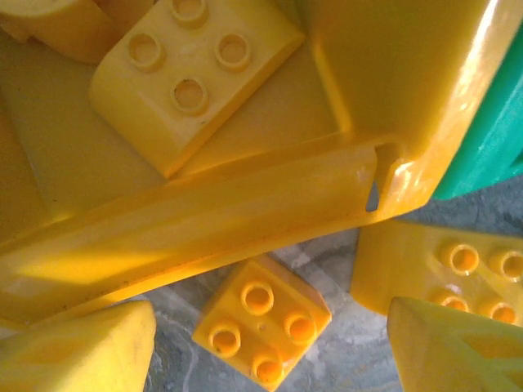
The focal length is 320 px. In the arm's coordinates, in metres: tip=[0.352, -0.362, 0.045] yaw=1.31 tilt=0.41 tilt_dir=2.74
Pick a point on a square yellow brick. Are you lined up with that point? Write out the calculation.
Square yellow brick: pixel (265, 316)
Spot straight below the gripper: (269, 313)
Offset right in the picture ≈ -0.001 m
Offset up in the picture ≈ 0.000 m
Picture right, in the arm's axes = (cos(yaw), sin(yaw)) = (cos(1.31), sin(1.31)) = (0.258, 0.966)
Picture up, in the arm's axes = (-sin(yaw), cos(yaw)) = (-0.966, 0.258)
Move = offset right · picture right + offset up · picture up = -0.001 · (0.258, 0.966) + 0.000 · (-0.966, 0.258) = (0.000, -0.001) m
Target = tip + move = (0.352, -0.362) + (0.000, -0.001) = (0.352, -0.363) m
Distance to move = √(0.000² + (-0.001)²) = 0.001 m
Lined up (within 0.02 m)? 0.001 < 0.02, so yes
